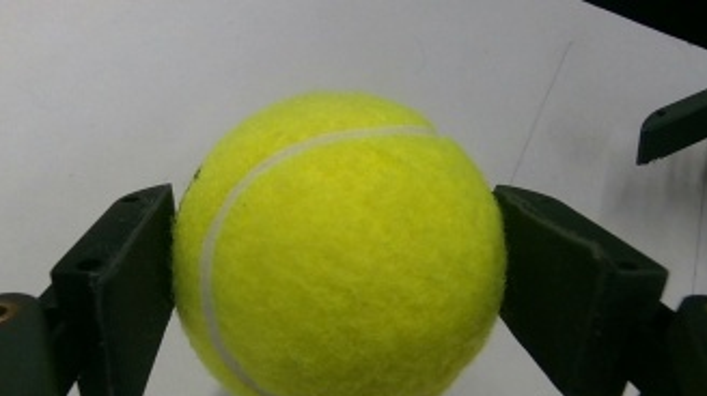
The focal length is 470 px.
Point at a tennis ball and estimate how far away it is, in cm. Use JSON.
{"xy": [337, 261], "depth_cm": 7.8}
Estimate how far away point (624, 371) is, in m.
0.08
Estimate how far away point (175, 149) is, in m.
0.21
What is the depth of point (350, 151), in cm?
8.2
